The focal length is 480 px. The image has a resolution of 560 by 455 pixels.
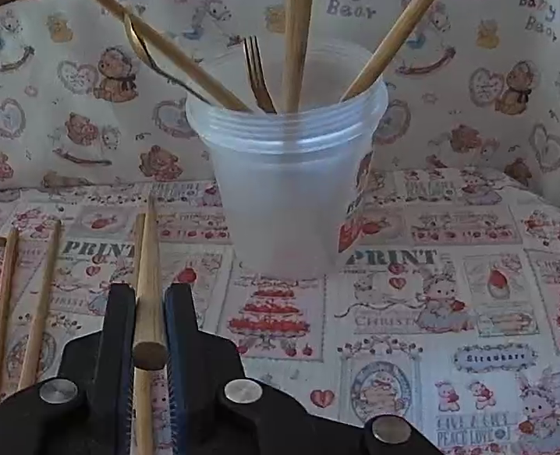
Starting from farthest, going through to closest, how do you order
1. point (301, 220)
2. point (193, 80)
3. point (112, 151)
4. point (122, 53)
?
point (112, 151) > point (122, 53) > point (301, 220) > point (193, 80)

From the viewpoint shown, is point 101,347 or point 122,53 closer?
point 101,347

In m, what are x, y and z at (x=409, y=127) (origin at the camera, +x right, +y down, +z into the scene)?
(0.088, -0.063, 0.305)

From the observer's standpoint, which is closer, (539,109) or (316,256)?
(316,256)

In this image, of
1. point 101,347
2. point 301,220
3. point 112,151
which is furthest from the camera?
point 112,151

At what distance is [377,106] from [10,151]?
0.27 m

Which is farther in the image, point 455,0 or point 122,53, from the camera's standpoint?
point 122,53

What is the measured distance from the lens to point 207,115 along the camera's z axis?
0.20 meters

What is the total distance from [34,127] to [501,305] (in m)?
0.32

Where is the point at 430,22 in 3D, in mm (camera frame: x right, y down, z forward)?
(94, -114, 255)

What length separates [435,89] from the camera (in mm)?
283

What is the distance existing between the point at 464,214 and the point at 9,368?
27.9 cm

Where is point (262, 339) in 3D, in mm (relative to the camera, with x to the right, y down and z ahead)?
(-7, 55, 233)

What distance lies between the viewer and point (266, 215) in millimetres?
230

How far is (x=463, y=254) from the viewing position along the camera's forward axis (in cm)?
26.5

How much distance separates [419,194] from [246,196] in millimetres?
136

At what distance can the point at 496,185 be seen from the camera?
1.009 feet

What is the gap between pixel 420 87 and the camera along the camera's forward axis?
0.28 metres

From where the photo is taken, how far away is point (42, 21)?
9.71 inches

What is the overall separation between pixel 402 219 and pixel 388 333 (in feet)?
0.28

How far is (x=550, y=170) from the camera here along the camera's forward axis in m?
0.30

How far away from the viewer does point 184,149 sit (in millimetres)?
315

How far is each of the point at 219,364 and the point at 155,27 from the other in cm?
22.4
